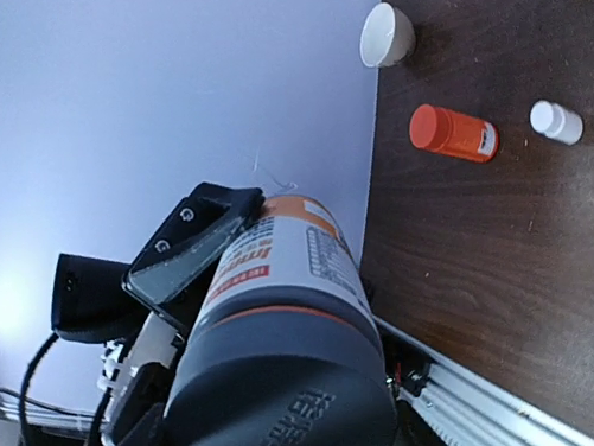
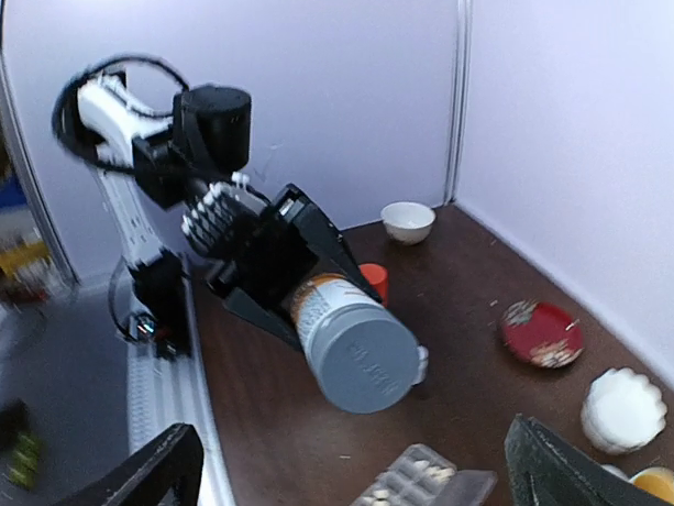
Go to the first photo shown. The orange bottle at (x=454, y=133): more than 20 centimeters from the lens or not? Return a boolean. true
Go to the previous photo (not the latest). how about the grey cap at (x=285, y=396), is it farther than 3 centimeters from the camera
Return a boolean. true
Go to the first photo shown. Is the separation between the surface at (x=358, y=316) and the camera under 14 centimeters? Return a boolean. true
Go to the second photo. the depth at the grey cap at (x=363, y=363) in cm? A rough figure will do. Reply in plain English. Looks like 17 centimeters.
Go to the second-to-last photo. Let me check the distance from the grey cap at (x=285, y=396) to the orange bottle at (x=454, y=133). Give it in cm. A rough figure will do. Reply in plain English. I'd say 42 centimeters.
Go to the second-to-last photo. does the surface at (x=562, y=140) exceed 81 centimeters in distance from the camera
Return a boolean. false
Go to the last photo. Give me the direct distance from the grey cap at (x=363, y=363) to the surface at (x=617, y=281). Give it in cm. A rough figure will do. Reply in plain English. It comes to 66 centimeters.
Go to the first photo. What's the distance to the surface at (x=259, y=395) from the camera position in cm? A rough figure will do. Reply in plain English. Its depth is about 7 centimeters.
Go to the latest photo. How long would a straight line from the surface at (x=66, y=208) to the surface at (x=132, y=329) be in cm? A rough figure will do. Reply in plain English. approx 31 centimeters
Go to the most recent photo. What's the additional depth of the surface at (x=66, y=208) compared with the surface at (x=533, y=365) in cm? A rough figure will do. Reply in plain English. By about 12 centimeters.
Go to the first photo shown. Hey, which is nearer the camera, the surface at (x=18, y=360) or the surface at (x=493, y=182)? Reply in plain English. Looks like the surface at (x=493, y=182).
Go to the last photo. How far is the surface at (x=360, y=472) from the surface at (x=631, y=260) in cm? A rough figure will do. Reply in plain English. approx 59 centimeters
